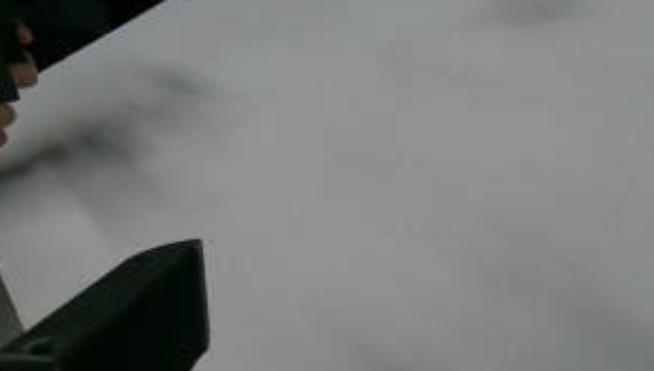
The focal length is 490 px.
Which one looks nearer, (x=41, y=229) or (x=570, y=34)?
(x=570, y=34)

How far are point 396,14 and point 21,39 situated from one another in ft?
0.801

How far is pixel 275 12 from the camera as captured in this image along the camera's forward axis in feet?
1.427

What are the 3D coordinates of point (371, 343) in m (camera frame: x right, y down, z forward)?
(0.018, 0.061, 0.185)

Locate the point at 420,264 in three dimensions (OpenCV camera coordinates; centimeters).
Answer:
(4.0, 3.4, 20.1)

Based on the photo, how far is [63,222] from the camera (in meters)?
0.328

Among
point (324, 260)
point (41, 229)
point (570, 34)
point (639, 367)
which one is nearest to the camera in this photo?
point (639, 367)

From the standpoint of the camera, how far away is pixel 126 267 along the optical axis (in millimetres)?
86

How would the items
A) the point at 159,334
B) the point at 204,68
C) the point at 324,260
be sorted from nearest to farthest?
the point at 159,334 < the point at 324,260 < the point at 204,68

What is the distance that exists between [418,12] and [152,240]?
232 millimetres

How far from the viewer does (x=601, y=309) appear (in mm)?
157

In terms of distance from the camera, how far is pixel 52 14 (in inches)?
13.12

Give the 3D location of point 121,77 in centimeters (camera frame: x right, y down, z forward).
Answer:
(-18.0, -9.5, 46.0)

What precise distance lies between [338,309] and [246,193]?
0.336 feet

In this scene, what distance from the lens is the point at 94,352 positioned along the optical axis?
65 mm

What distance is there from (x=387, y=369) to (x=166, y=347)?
0.113 metres

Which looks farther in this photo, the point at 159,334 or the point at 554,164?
the point at 554,164

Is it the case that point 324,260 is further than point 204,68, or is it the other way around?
point 204,68

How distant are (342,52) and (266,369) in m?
0.228

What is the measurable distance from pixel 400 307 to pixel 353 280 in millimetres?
26

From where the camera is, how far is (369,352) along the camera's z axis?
182 millimetres

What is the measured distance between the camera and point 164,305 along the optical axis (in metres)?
0.082

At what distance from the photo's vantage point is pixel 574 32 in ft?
0.875
